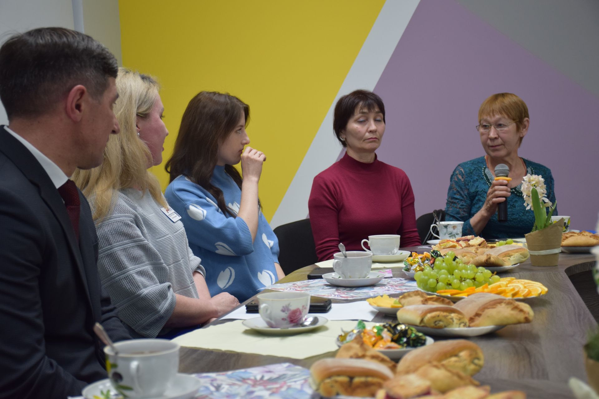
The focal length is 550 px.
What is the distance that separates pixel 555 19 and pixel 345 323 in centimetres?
337

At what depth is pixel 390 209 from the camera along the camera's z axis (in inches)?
102

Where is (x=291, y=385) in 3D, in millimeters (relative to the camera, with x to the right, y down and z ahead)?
(-9, 231, 677)

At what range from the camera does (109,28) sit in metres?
3.97

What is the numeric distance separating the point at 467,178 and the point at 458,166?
11 centimetres

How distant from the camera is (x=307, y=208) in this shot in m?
3.95

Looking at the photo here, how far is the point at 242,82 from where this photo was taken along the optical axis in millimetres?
4000

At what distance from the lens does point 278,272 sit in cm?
230

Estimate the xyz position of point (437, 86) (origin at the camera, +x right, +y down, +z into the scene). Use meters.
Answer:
(0.95, -0.78, 3.74)

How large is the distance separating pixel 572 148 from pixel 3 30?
351 centimetres

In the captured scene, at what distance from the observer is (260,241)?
2.25 metres

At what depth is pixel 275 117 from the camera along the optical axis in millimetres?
3932

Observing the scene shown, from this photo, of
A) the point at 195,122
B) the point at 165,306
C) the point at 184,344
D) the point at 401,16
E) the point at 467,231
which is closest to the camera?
the point at 184,344

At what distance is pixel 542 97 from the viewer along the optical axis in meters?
3.62

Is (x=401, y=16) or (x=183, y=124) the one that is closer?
(x=183, y=124)

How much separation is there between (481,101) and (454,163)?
1.49 feet

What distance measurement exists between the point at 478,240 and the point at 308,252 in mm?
1064

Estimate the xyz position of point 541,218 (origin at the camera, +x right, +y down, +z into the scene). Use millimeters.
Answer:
(660, 52, 1490)

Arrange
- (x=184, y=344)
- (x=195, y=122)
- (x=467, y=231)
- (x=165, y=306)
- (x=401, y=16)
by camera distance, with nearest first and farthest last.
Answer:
1. (x=184, y=344)
2. (x=165, y=306)
3. (x=195, y=122)
4. (x=467, y=231)
5. (x=401, y=16)

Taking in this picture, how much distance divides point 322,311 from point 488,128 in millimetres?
2092

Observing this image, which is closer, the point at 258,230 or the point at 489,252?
the point at 489,252

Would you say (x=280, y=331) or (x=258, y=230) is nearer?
(x=280, y=331)

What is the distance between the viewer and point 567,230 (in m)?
2.59
